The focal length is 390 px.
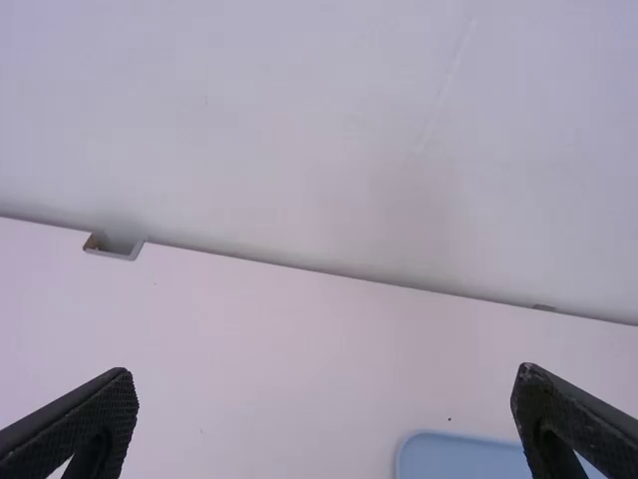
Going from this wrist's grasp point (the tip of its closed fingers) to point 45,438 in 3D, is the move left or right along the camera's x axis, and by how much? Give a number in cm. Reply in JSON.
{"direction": "left", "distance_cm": 4.7}

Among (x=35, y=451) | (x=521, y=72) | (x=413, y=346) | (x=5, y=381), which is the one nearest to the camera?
(x=35, y=451)

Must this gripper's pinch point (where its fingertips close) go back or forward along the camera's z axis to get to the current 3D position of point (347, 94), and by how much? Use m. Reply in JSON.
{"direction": "forward", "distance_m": 0.263}

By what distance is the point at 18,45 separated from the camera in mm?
352

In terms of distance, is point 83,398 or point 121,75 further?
point 121,75

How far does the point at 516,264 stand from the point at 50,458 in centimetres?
52.0

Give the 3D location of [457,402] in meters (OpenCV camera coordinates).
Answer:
(0.148, 0.171, 0.420)

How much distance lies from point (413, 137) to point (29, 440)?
37.4 centimetres

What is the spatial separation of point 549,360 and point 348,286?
0.26 m

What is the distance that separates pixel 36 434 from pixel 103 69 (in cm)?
38.8

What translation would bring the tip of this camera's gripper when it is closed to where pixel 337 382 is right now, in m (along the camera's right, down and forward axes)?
(0.017, 0.112, 0.319)

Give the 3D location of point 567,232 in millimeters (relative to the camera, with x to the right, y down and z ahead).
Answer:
(287, -14, 449)

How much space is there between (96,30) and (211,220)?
0.22 m

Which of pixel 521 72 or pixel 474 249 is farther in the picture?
pixel 474 249

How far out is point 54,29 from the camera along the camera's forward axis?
33.9 cm

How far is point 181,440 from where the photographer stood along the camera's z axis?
1.161 ft

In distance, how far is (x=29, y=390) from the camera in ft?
1.18

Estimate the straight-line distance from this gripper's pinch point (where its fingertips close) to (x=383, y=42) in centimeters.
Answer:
31.1

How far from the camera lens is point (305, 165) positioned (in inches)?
16.39

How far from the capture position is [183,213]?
482 millimetres

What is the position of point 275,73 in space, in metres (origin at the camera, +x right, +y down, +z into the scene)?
(-0.040, -0.153, 0.350)

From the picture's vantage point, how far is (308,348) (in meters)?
0.43

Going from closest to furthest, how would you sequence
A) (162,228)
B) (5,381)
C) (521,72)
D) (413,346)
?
(521,72) < (5,381) < (413,346) < (162,228)

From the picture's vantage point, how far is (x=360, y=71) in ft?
1.12

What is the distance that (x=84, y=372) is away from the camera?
378 mm

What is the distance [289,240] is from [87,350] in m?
0.25
